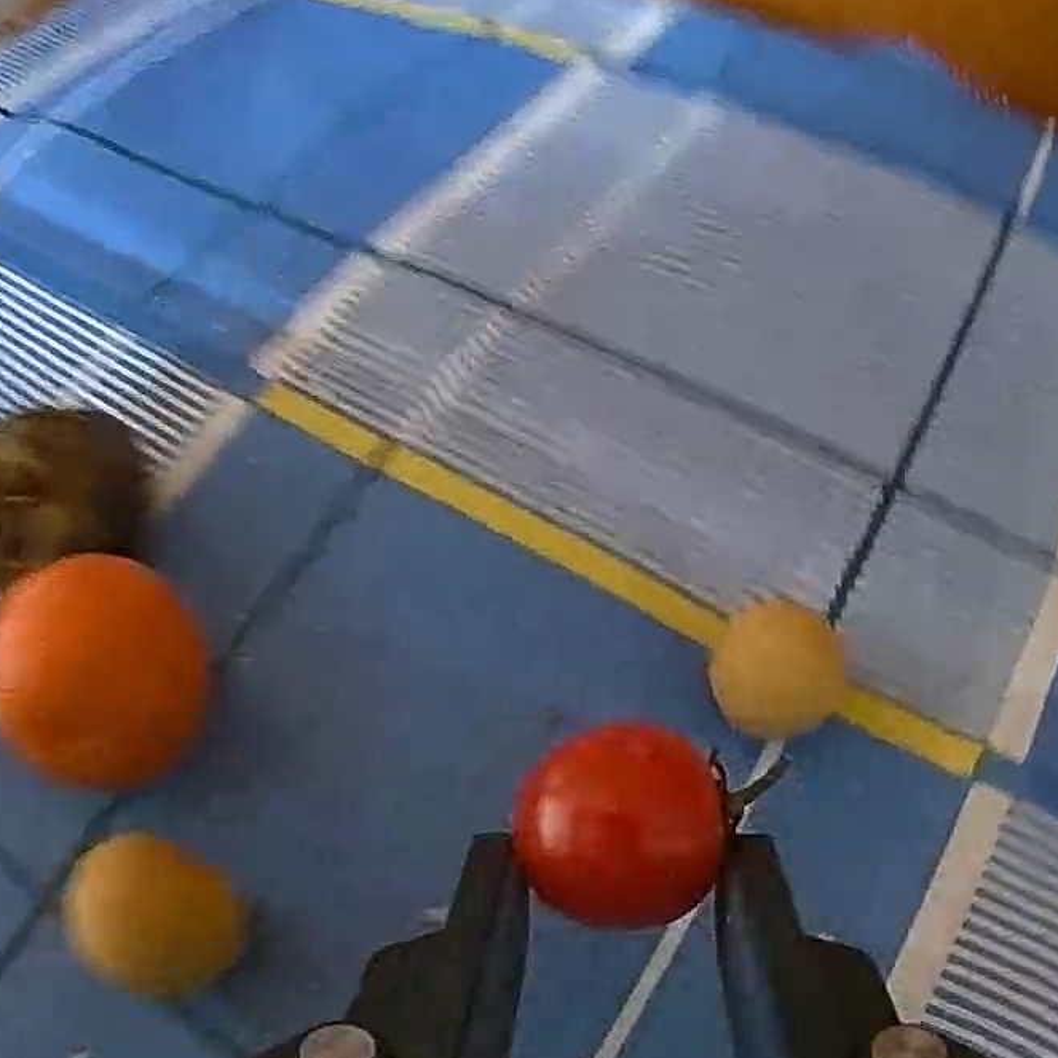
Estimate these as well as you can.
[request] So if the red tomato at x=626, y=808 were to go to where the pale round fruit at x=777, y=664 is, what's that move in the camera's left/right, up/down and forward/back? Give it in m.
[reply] right 0.026 m, up 0.013 m, forward 0.051 m
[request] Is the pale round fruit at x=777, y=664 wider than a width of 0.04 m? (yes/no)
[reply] no
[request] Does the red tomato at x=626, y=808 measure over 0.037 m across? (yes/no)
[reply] no
